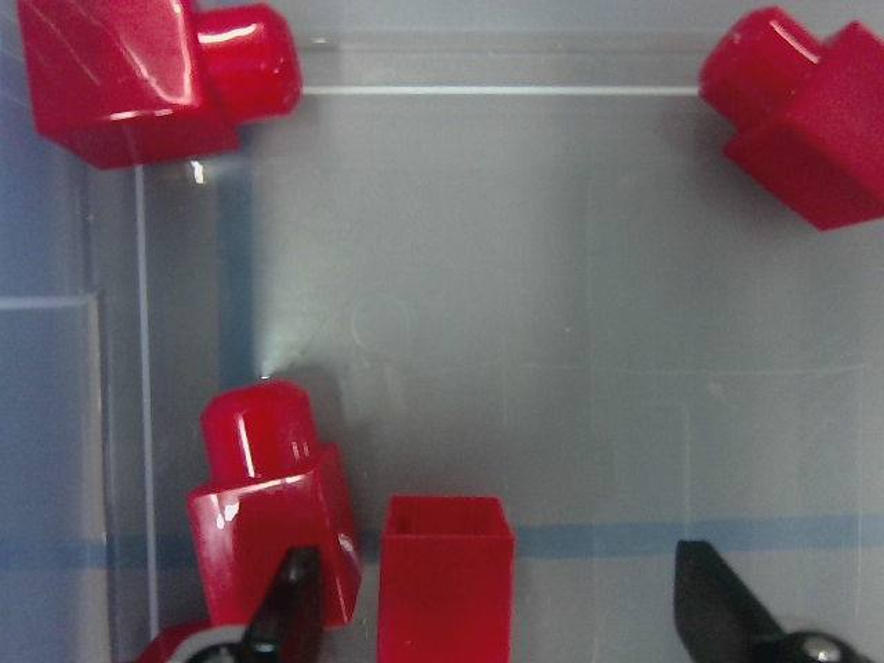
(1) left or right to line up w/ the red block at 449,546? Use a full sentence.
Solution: The side of the gripper that the red block at 449,546 is on is the left.
